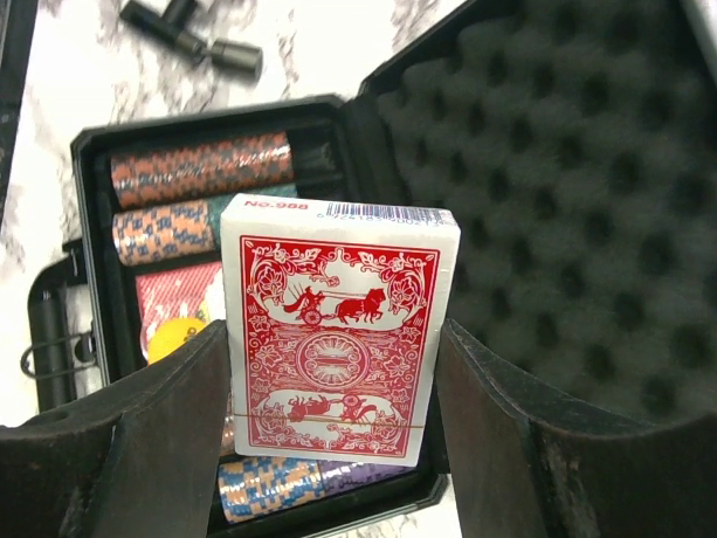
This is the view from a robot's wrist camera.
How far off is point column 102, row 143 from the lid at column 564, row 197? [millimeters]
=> About 332 mm apart.
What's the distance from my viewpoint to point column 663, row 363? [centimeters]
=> It's 25.0 cm away.
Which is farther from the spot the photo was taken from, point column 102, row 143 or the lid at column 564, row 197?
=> That's point column 102, row 143.
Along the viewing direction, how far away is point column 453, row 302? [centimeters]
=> Roughly 33.6 cm from the viewpoint.
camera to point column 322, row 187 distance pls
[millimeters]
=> Point column 322, row 187 sits about 384 mm away.
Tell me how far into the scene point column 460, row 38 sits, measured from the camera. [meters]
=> Around 0.319 m.
